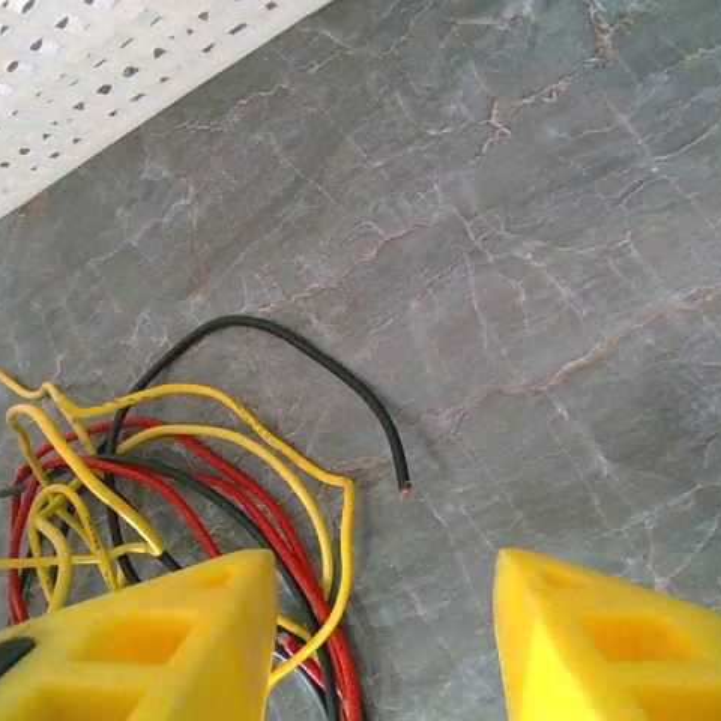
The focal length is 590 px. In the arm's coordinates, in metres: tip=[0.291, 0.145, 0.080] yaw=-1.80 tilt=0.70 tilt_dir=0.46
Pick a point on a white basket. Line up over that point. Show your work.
White basket: pixel (15, 89)
Going straight down, the gripper lands at: (506, 508)
Error right in the image ~ -0.116 m
Error up in the image ~ 0.113 m
Image right, in the arm's axes = (cos(yaw), sin(yaw)) = (cos(-1.80), sin(-1.80)) = (-0.227, -0.974)
Image up, in the arm's axes = (-sin(yaw), cos(yaw)) = (0.974, -0.227)
Move = error right * image right + error up * image up = -0.116 * (-0.227, -0.974) + 0.113 * (0.974, -0.227) = (0.136, 0.087) m
Target = tip + move = (0.291, 0.145) + (0.136, 0.087) = (0.427, 0.232) m
Length of the move = sqrt(0.136**2 + 0.087**2) = 0.161 m
Lined up already (within 0.02 m)? 0.161 >= 0.02, so no
